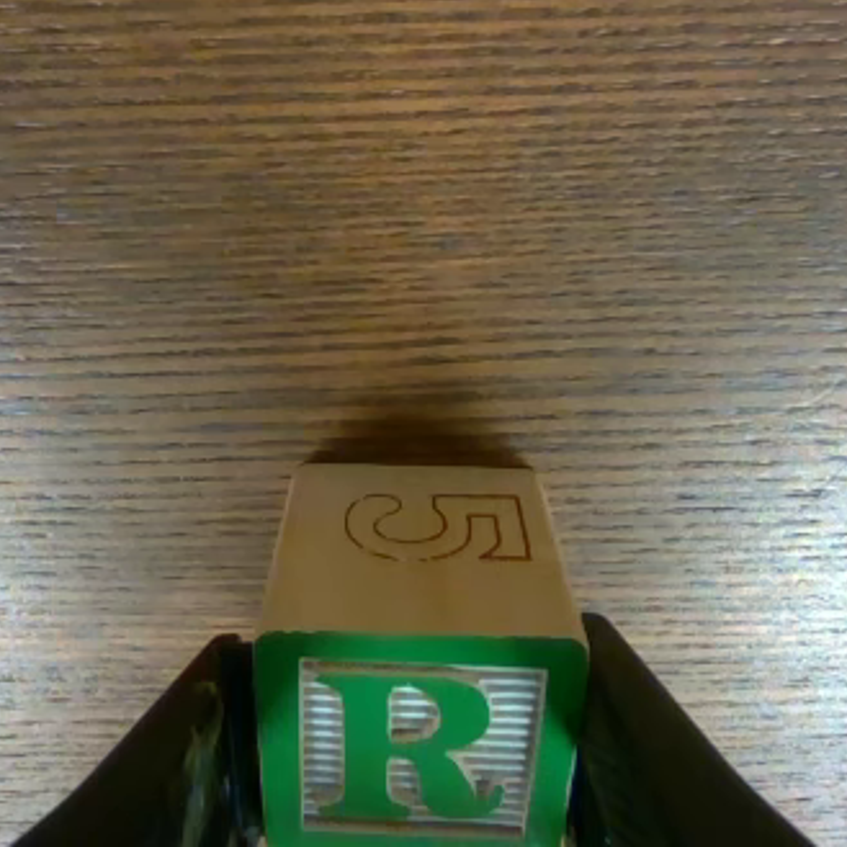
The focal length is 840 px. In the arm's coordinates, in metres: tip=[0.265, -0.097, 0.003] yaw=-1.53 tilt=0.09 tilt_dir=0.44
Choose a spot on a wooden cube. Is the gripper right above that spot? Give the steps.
Wooden cube: pixel (423, 639)
Where the gripper would land: (377, 681)
Error right in the picture ≈ 0.005 m
Error up in the picture ≈ 0.019 m
Picture right, in the arm's axes = (cos(yaw), sin(yaw)) = (cos(-1.53), sin(-1.53)) = (0.041, -0.999)
Picture up, in the arm's axes = (-sin(yaw), cos(yaw)) = (0.999, 0.041)
Move = error right * picture right + error up * picture up = 0.005 * (0.041, -0.999) + 0.019 * (0.999, 0.041) = (0.019, -0.004) m
Target = tip + move = (0.265, -0.097) + (0.019, -0.004) = (0.284, -0.101) m
Distance to move = sqrt(0.019^2 + (-0.004)^2) = 0.019 m
Lined up (within 0.02 m)? 0.019 < 0.02, so yes
